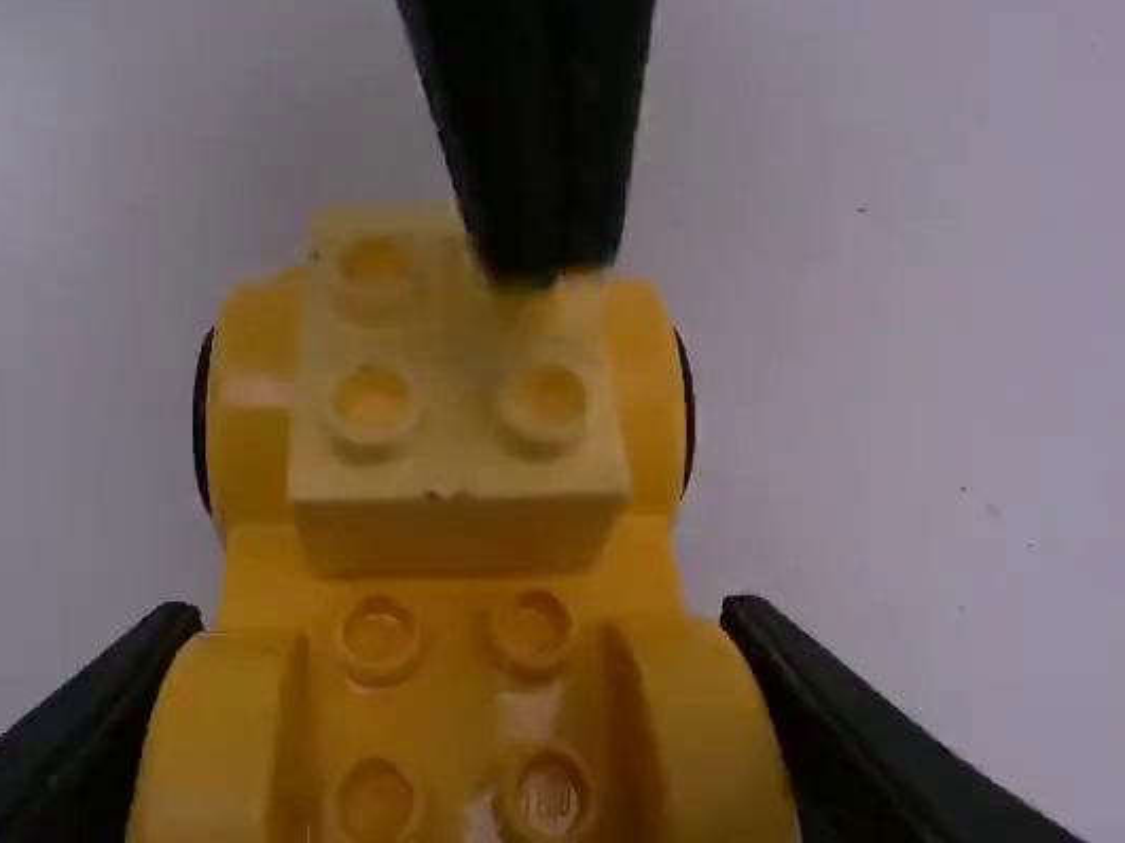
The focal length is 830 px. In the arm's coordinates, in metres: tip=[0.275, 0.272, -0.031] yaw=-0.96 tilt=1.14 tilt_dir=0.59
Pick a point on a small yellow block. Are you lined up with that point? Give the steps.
Small yellow block: pixel (456, 445)
Going straight down, the gripper lands at: (472, 649)
Offset right in the picture: about -0.003 m
Offset up in the picture: about 0.010 m
Picture right, in the arm's axes = (cos(yaw), sin(yaw)) = (cos(-0.96), sin(-0.96)) = (0.574, -0.819)
Picture up, in the arm's axes = (-sin(yaw), cos(yaw)) = (0.819, 0.574)
Move = offset right * picture right + offset up * picture up = -0.003 * (0.574, -0.819) + 0.010 * (0.819, 0.574) = (0.006, 0.008) m
Goal = tip + move = (0.275, 0.272) + (0.006, 0.008) = (0.281, 0.280) m
Distance to move = sqrt(0.006^2 + 0.008^2) = 0.010 m
Lined up (within 0.02 m)? 0.010 < 0.02, so yes
